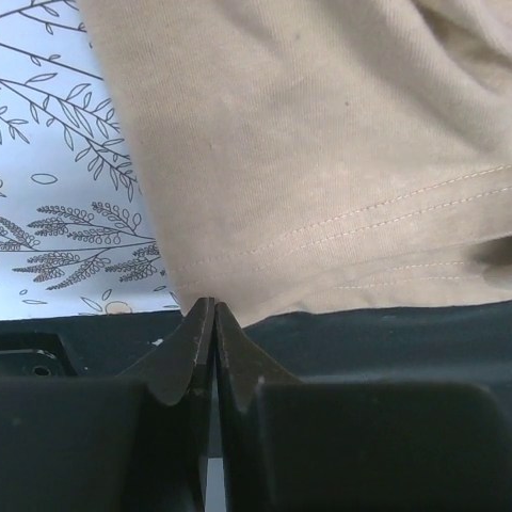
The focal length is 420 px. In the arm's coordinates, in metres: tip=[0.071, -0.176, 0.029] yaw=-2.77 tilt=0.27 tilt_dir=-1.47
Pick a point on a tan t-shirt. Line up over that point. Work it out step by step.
Tan t-shirt: pixel (331, 139)
Going straight down, the gripper lands at: (210, 297)
Gap right in the picture ≈ 0.037 m
Gap up in the picture ≈ 0.059 m
Picture right, in the arm's axes = (cos(yaw), sin(yaw)) = (cos(-2.77), sin(-2.77)) = (-0.932, -0.363)
Picture up, in the arm's axes = (-sin(yaw), cos(yaw)) = (0.363, -0.932)
Move = gap right · picture right + gap up · picture up = 0.037 · (-0.932, -0.363) + 0.059 · (0.363, -0.932) = (-0.013, -0.068) m
New position = tip + move = (0.071, -0.176) + (-0.013, -0.068) = (0.058, -0.244) m
Distance to move = √((-0.013)² + (-0.068)²) = 0.069 m
Lined up before the move (within 0.02 m)? 0.069 ≥ 0.02, so no
